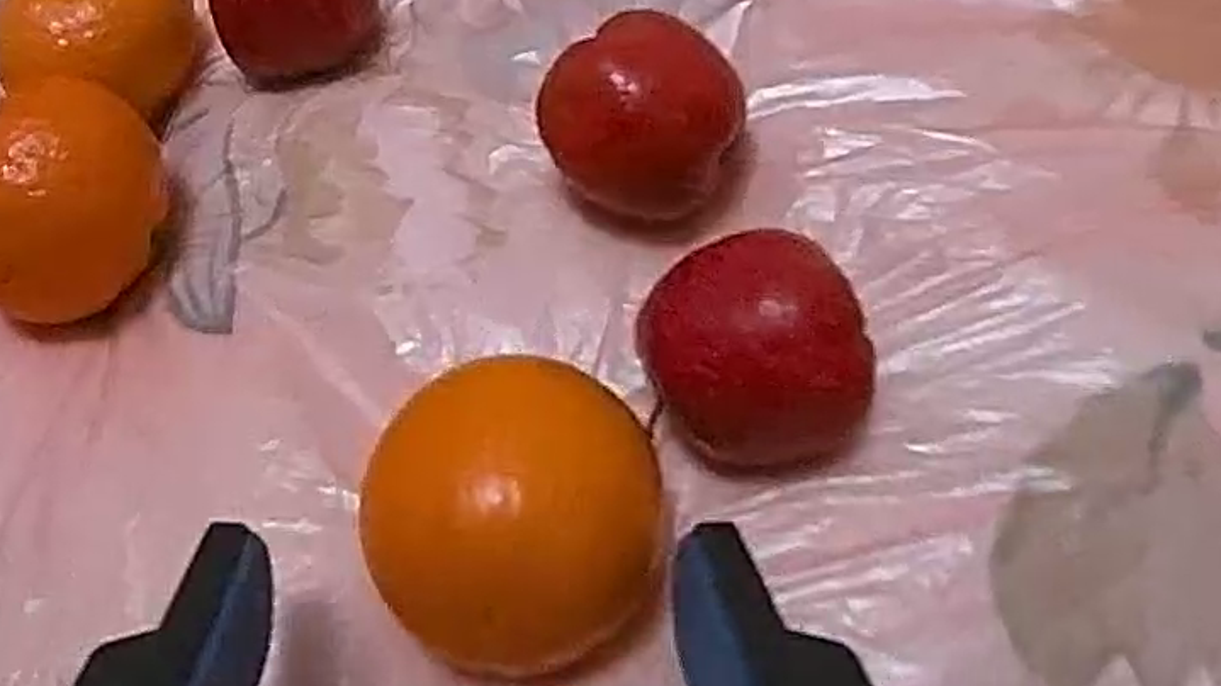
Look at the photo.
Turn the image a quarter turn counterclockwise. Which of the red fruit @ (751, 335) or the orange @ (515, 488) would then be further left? The red fruit
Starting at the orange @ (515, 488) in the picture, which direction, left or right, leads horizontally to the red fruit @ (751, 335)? Right
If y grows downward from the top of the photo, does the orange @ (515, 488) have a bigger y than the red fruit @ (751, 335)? Yes
